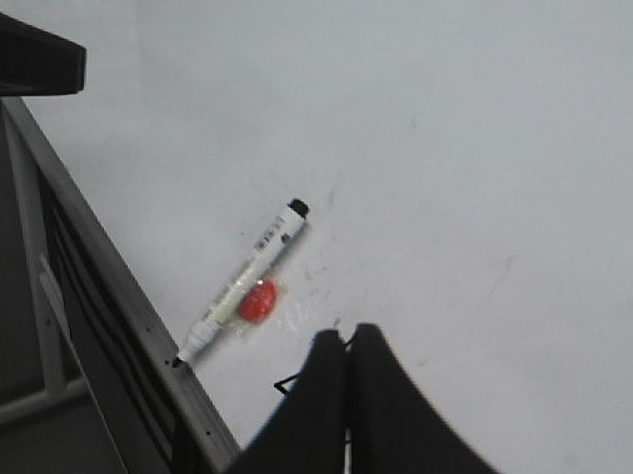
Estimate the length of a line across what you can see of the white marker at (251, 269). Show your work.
True span ≈ 13.6 cm
Edge pixels: (174, 367), (303, 204)
Apparent span = √((303 - 174)² + (367 - 204)²) = 208 px
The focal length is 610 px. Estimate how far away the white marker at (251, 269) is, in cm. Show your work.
Distance = focal length · true span / apparent span = 610 · 13.6 / 208 = 39.9 cm
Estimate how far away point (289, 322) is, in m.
0.377
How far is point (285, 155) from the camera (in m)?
0.440
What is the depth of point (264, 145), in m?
0.454
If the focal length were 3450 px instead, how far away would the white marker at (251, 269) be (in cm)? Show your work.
Distance = focal length · true span / apparent span = 3450 · 13.6 / 208 = 225.6 cm
